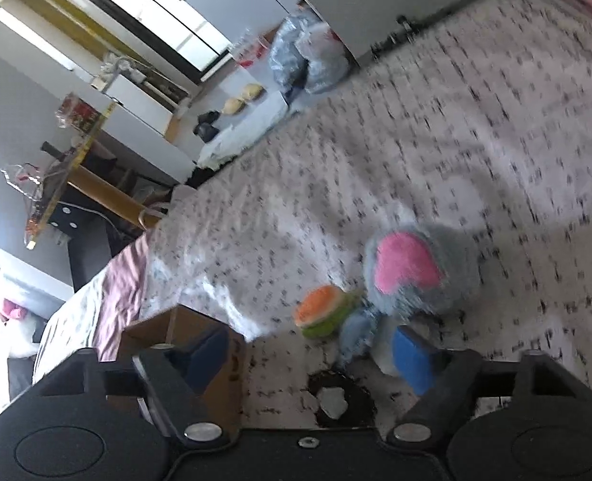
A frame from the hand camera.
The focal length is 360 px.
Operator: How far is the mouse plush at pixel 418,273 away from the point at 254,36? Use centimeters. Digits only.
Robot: 249
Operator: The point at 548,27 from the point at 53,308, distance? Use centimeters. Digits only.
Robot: 267
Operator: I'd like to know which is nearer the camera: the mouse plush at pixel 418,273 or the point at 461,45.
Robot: mouse plush at pixel 418,273
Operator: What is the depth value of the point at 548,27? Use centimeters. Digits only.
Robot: 28
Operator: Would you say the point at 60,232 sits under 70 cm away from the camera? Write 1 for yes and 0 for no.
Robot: 0
